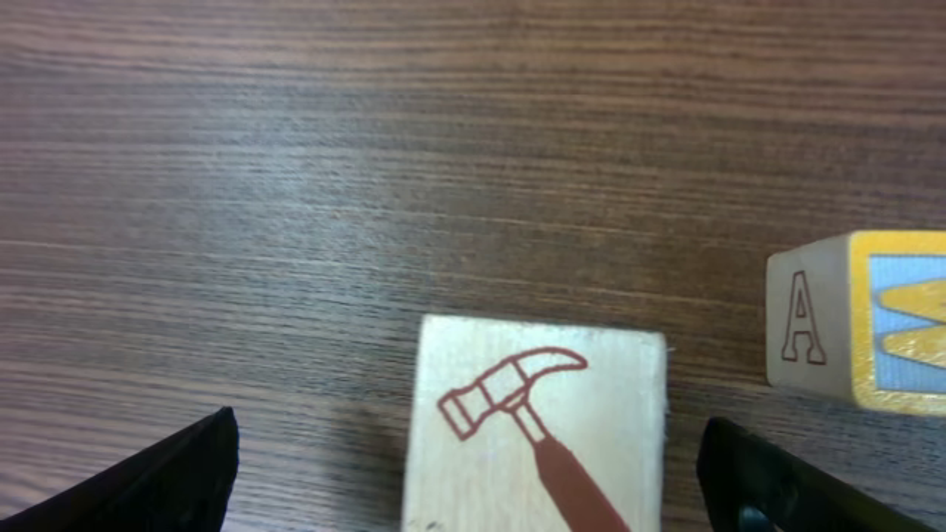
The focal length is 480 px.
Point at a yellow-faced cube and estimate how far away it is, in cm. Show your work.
Pixel: (855, 287)
Endpoints: (855, 232), (855, 402)
Size in the image = 402 − 232 = 170 px
Actual size ≈ 2.8 cm
Distance = focal length × actual size ÷ size in the image = 480 × 2.8 ÷ 170 = 7.9 cm
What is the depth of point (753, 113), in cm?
11.7
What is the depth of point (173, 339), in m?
0.132
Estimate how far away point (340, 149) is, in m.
0.132
